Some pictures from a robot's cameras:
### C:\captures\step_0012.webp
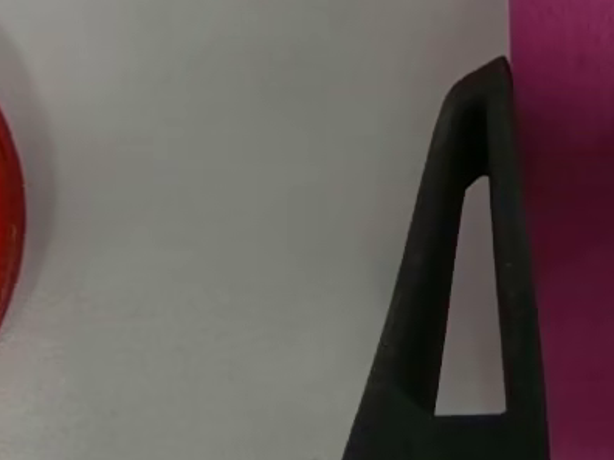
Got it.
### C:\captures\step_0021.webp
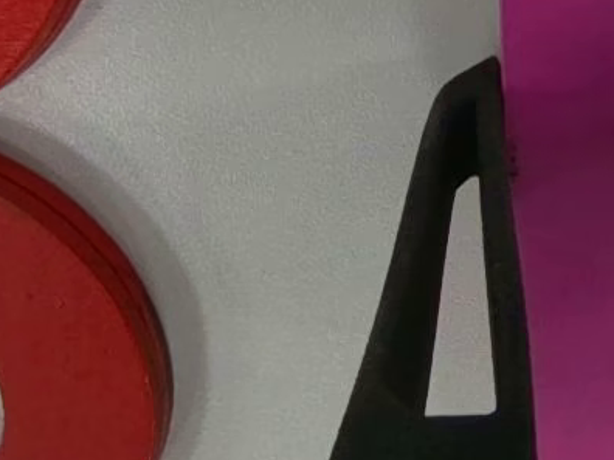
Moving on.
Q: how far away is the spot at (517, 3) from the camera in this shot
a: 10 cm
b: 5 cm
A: a
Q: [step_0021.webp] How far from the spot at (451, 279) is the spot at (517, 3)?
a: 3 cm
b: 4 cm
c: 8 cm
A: b
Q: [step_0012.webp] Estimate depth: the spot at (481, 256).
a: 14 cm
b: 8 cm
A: a
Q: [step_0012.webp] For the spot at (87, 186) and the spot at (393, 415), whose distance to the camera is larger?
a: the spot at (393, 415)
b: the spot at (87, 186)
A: b
